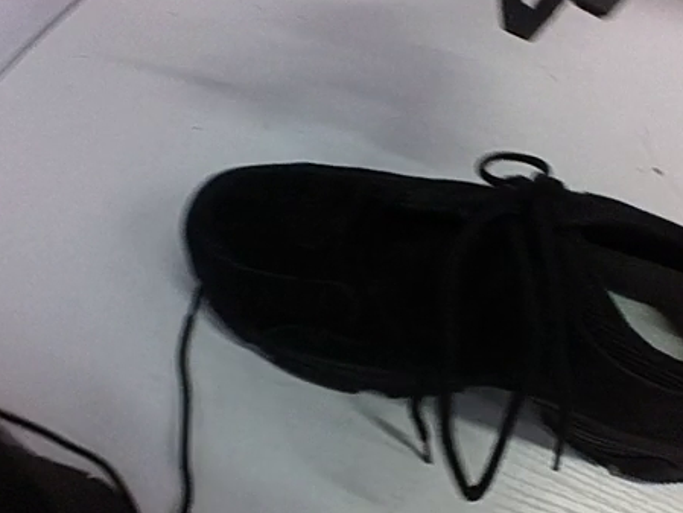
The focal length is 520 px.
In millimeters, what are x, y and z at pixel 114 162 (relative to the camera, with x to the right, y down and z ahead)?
(-159, -67, 338)

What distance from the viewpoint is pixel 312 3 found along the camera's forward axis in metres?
0.399

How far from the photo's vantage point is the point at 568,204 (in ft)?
0.498

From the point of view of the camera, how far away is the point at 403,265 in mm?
178

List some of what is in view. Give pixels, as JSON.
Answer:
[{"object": "long lace strand", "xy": [186, 426]}]

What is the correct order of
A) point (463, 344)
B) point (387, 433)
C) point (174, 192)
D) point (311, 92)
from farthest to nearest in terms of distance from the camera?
point (311, 92) → point (174, 192) → point (387, 433) → point (463, 344)

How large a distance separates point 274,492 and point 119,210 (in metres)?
0.202

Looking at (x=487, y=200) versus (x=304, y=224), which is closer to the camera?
(x=487, y=200)

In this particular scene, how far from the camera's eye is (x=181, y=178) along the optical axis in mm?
319

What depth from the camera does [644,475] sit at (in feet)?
0.615

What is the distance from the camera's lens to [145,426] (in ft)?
0.791

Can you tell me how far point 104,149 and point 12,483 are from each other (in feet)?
0.814

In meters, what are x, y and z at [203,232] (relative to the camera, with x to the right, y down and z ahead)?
(-0.060, -0.011, 0.220)

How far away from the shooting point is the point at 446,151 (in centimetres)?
30.1

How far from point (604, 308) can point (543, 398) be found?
4.5cm

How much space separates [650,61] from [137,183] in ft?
1.243

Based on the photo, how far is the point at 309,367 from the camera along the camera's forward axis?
0.748 feet
